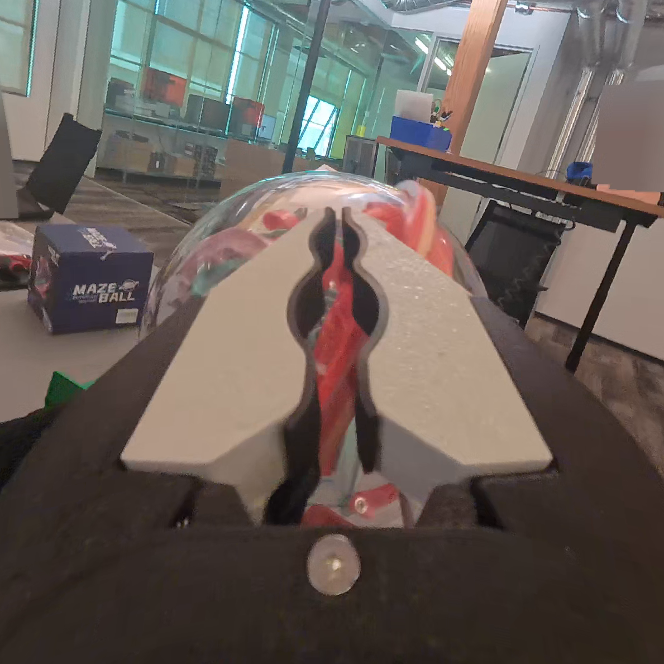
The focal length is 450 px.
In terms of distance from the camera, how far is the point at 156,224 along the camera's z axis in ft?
13.64

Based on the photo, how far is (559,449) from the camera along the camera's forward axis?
69mm

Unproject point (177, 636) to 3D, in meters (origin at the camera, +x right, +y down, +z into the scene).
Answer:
(-0.015, 0.029, 0.050)

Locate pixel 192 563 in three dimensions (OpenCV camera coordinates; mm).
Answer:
(-15, 24, 55)

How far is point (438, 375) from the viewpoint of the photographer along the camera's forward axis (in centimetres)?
7.9

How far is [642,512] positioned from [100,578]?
2.58 inches

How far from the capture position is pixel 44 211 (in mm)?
1433

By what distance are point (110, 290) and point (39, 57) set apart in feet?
17.98

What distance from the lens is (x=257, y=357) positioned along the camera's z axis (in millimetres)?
82

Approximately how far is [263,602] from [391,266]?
69 mm

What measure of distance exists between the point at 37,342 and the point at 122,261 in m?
0.20

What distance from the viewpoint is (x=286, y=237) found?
11.2cm

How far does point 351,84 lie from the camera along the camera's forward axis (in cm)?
419.4

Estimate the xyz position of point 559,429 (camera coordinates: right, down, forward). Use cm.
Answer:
(3.5, 1.4, 7.2)

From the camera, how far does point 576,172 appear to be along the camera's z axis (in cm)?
195.8

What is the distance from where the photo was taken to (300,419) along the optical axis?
0.07m
